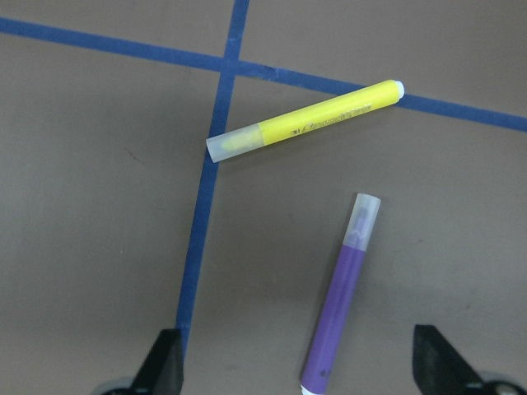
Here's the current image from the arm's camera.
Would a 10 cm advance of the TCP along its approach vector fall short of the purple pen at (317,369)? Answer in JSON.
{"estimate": false}

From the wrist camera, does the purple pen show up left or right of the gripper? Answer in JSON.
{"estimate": "right"}

